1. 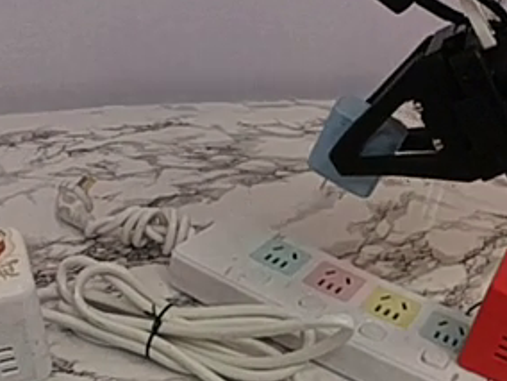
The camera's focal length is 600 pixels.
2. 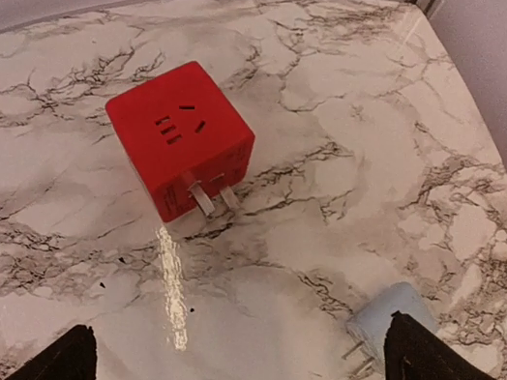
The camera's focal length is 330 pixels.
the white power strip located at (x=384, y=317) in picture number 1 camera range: 366 mm
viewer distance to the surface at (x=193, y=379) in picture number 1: 339 mm
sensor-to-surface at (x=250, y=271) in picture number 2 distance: 198 mm
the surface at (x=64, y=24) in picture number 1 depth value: 664 mm
